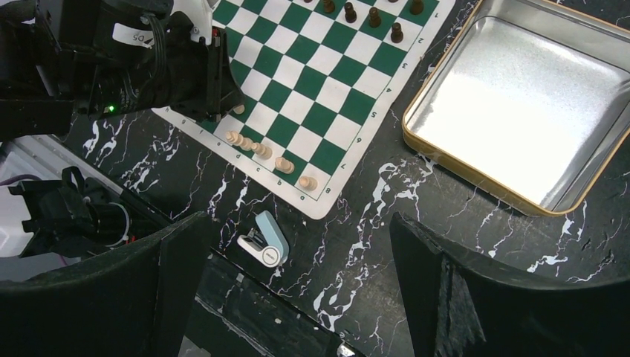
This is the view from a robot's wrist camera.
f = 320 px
Q1. Compute the depth of point (361, 329) in camera coordinates. [cm]
A1. 38.2 cm

Q2. camera to point (508, 303) longer than camera to point (286, 73)? Yes or no?
A2. no

Q3. how far is it point (476, 279) to point (361, 329)
[cm]
A3. 34.5 cm

Q4. How far away from the viewer does point (303, 253) sit, in cm?
A4. 41.1 cm

Q5. the depth at point (189, 202), in cm?
A5. 46.5 cm

Q6. I want to know how far point (476, 279) is from the camera. [cm]
A6. 7.3 cm

Q7. depth from camera for point (77, 233)
[cm]
A7. 38.6 cm

Q8. how far point (286, 73) from point (77, 233)
[cm]
A8. 33.2 cm

